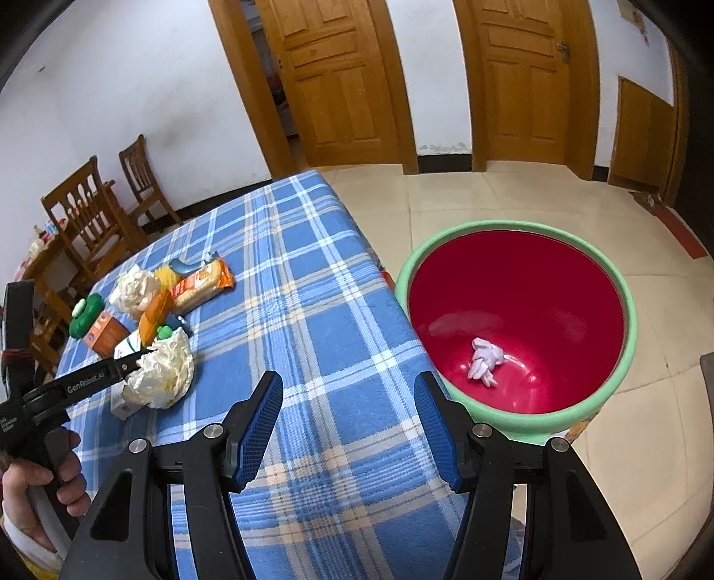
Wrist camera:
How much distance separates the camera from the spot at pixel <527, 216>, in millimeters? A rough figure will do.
1101

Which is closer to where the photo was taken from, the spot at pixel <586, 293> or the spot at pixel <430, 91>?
spot at pixel <586, 293>

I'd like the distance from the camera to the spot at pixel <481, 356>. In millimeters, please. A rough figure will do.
399

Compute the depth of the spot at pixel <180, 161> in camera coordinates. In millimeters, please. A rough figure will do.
1602

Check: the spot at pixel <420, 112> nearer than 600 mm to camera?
No

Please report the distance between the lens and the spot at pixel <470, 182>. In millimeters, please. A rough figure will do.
1395

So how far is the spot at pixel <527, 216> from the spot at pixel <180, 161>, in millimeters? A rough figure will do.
2318

